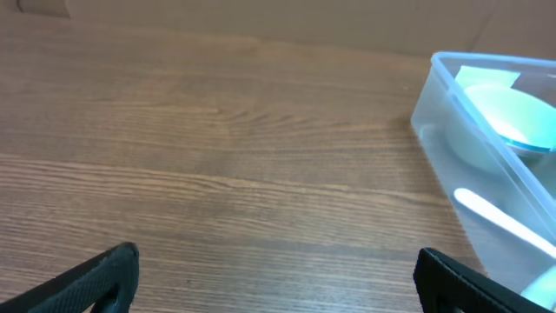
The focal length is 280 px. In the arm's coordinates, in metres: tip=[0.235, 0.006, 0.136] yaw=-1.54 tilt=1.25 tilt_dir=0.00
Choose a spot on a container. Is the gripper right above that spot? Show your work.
Container: at (443, 130)
Spot straight below the gripper: below the image
Error right in the image ~ 0.199 m
Error up in the image ~ 0.209 m
Image right, in the arm's axes = (cos(yaw), sin(yaw)) = (cos(-1.54), sin(-1.54)) = (0.031, -1.000)
Image up, in the arm's axes = (-sin(yaw), cos(yaw)) = (1.000, 0.031)
Move = error right * image right + error up * image up = 0.199 * (0.031, -1.000) + 0.209 * (1.000, 0.031) = (0.215, -0.193) m
New position = tip + move = (0.235, 0.006) + (0.215, -0.193) = (0.450, -0.187) m
Length of the move = sqrt(0.215**2 + (-0.193)**2) = 0.289 m
Lined up (within 0.02 m)? 0.289 >= 0.02, so no
